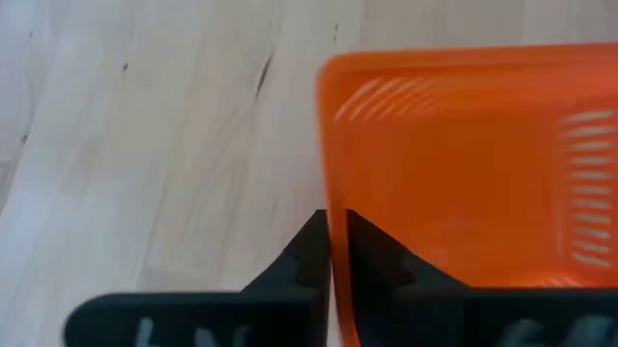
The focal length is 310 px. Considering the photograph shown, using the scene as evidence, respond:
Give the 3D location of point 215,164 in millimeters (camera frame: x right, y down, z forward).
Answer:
(-54, -4, 181)

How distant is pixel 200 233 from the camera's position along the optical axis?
176 mm

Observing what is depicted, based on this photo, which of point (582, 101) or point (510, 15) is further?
point (510, 15)

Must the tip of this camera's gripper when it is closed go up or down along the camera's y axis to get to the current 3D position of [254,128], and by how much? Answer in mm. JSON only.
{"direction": "up", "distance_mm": 43}

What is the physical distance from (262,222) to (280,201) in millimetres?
15

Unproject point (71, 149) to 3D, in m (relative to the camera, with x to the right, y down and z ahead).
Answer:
(-0.145, -0.013, 0.188)

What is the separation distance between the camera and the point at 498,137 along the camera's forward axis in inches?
5.99

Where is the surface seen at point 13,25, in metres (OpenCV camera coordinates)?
(-0.195, -0.096, 0.204)

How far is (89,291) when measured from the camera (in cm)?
17.6

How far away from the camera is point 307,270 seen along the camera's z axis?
0.063 m

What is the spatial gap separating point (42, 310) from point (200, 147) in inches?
5.11

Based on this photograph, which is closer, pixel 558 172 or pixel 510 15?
pixel 558 172

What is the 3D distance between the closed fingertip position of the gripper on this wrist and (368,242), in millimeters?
32

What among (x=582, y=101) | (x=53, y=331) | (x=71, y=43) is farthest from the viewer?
(x=71, y=43)

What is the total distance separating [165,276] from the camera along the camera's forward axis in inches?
6.86

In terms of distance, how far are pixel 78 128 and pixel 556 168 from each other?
27.1cm

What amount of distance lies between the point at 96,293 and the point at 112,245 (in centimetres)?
2.8

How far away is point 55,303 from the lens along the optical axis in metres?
0.176

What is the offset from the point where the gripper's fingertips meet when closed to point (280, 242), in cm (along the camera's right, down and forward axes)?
(-2.6, 2.1, 6.3)

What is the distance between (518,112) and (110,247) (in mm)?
232

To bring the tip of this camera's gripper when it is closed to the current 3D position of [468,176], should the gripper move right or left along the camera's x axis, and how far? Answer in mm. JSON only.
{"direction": "right", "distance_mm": 70}

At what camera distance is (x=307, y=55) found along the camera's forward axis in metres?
0.186

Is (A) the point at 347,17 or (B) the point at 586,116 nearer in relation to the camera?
(B) the point at 586,116

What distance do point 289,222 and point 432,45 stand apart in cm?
13.2

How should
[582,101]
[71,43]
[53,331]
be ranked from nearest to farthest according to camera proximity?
[582,101] < [53,331] < [71,43]

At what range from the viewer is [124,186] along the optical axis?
0.600 ft

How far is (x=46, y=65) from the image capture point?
19.8 cm
